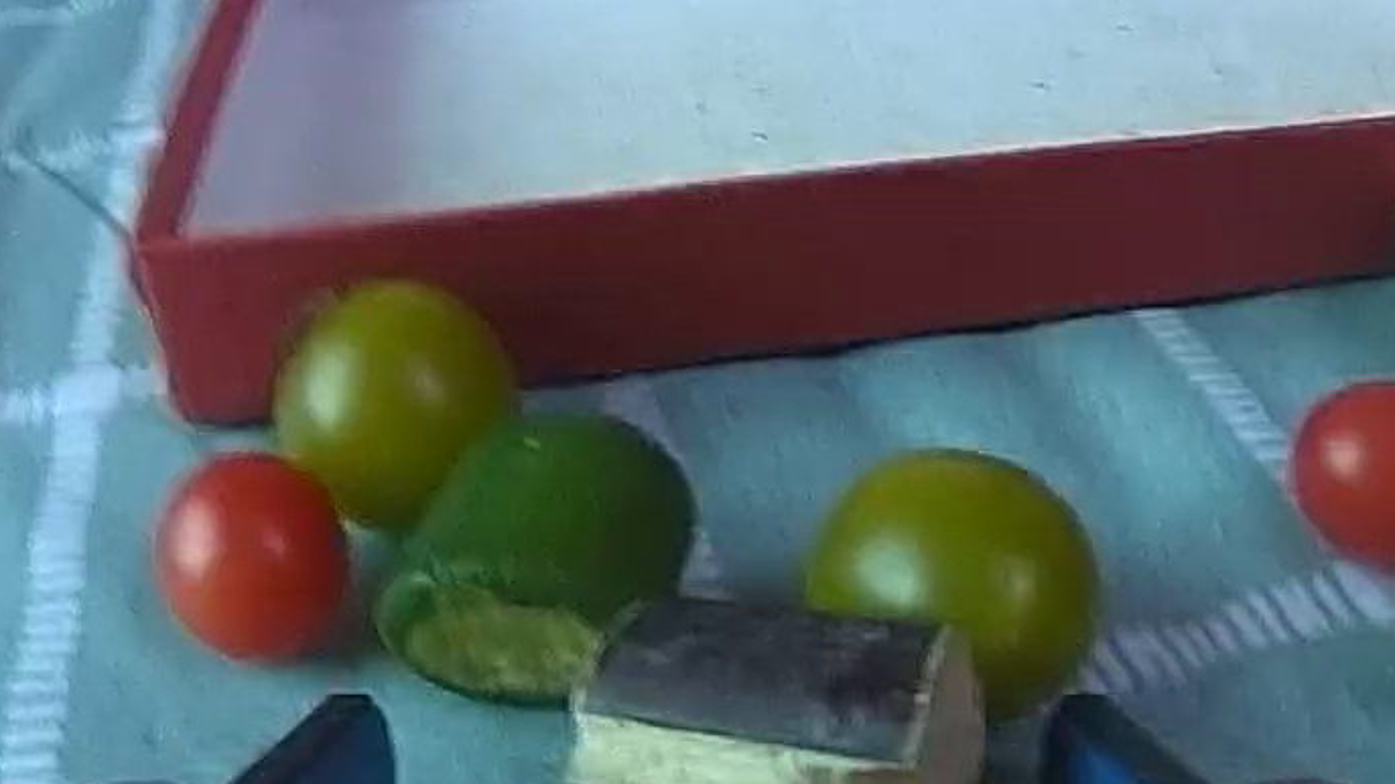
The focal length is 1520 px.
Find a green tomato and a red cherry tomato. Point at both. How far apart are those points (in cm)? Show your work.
Green tomato: pixel (953, 579), depth: about 16.3 cm
Red cherry tomato: pixel (252, 553), depth: about 18.3 cm
Offset across the image: about 8.4 cm
Depth offset = 18.3 - 16.3 = 2.0 cm
Distance = sqrt(offset across the image^2 + depth offset^2) = sqrt(8.4^2 + 2.0^2) = 8.6 cm
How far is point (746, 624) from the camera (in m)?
0.148
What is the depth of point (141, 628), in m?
0.195
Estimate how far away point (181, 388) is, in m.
0.226
